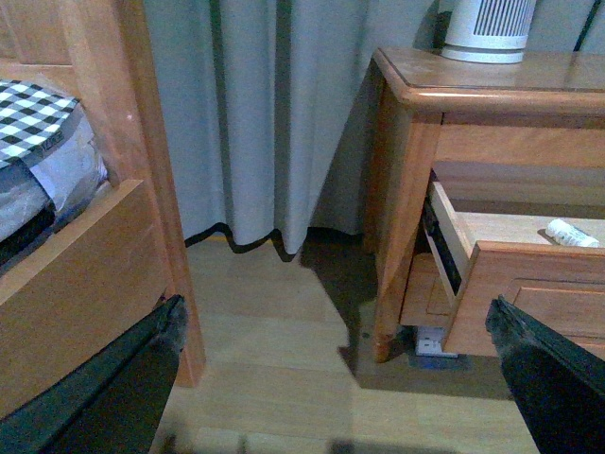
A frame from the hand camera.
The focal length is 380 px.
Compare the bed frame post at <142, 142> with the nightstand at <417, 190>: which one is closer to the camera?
The bed frame post is closer to the camera.
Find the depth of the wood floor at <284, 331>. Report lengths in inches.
30 inches from the camera.
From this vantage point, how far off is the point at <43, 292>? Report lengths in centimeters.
Looks like 30 centimeters.
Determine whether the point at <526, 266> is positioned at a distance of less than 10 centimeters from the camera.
Nope
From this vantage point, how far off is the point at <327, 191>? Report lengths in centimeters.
95 centimeters.
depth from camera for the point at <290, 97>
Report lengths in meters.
Around 0.77 meters.
